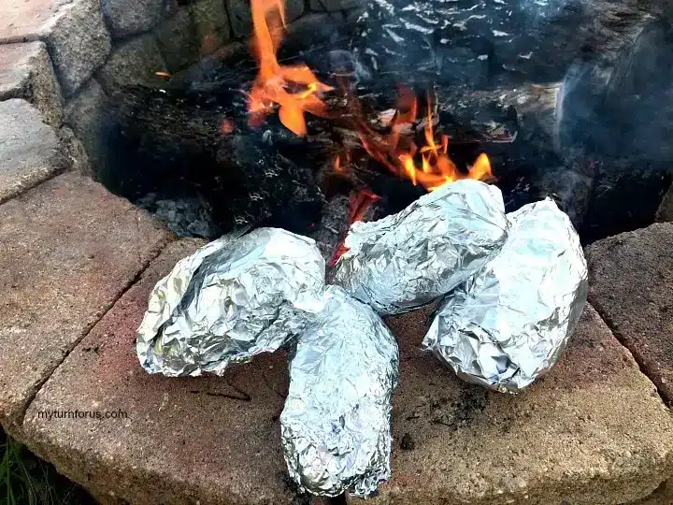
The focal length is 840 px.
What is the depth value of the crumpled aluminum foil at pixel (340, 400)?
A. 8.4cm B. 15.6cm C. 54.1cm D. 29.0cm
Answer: C.
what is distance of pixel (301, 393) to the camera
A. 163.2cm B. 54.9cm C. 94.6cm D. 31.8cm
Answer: B.
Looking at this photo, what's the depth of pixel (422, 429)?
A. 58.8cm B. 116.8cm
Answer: A.
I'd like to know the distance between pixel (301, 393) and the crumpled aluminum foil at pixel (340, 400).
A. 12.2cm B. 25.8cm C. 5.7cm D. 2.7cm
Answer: D.
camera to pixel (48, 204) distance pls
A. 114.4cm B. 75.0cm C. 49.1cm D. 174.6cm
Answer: B.
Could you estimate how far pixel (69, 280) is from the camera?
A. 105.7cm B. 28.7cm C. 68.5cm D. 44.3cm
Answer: C.
